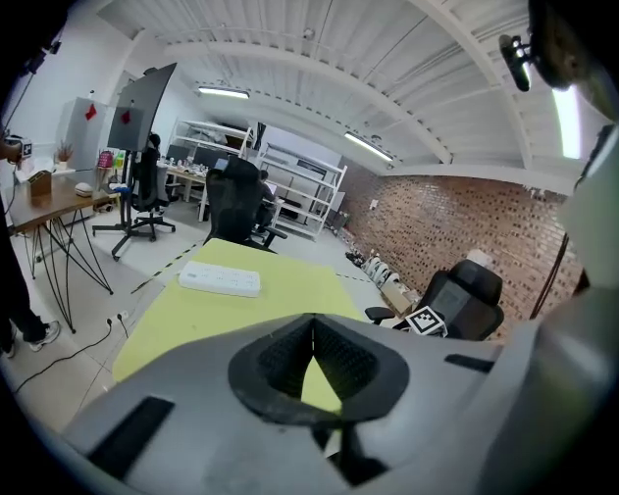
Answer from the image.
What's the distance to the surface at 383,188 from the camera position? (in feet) 12.1
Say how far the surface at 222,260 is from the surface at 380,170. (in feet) 14.7
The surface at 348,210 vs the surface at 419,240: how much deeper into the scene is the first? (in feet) 9.9
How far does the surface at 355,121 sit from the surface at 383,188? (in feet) 6.4
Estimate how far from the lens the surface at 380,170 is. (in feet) 11.9
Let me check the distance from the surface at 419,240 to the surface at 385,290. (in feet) 3.6
